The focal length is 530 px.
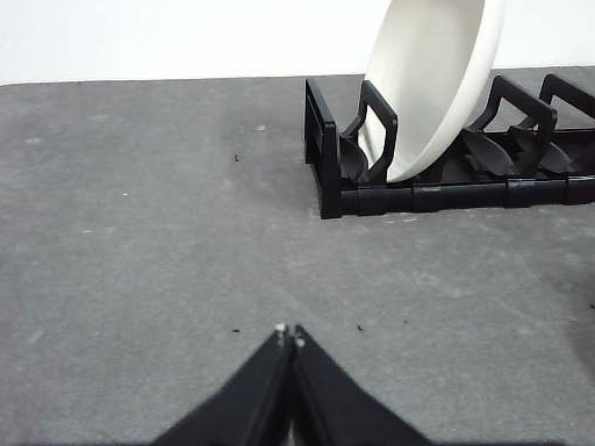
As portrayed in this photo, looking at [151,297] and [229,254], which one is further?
[229,254]

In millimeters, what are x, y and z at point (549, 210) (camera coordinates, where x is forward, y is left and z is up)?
(431, -203, 10)

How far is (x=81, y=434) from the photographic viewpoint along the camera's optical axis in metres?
0.249

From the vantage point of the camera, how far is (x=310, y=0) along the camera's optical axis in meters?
0.727

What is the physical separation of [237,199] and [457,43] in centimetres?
21.3

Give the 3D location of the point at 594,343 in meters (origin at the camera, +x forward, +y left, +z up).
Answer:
(0.303, -0.169, -0.069)

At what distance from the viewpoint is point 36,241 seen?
389 millimetres

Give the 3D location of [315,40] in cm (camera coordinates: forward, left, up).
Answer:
(75.4, -2.5, 25.8)

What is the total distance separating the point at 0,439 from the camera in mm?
246

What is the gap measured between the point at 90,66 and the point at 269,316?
1.866ft

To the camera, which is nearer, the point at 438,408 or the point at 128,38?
the point at 438,408

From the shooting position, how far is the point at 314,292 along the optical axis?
340 mm

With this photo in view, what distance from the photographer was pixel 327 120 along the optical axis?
16.13 inches

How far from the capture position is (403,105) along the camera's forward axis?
0.478m

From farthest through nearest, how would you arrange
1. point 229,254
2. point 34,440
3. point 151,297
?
1. point 229,254
2. point 151,297
3. point 34,440

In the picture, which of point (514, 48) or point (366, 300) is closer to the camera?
point (366, 300)

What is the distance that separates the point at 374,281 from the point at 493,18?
185 mm

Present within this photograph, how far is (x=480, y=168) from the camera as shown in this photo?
1.530 feet

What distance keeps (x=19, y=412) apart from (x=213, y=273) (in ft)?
0.460

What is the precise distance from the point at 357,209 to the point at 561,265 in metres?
0.150

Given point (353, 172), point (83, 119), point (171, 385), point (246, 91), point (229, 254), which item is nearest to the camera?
point (171, 385)

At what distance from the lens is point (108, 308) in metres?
0.325

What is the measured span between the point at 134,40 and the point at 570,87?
0.546m
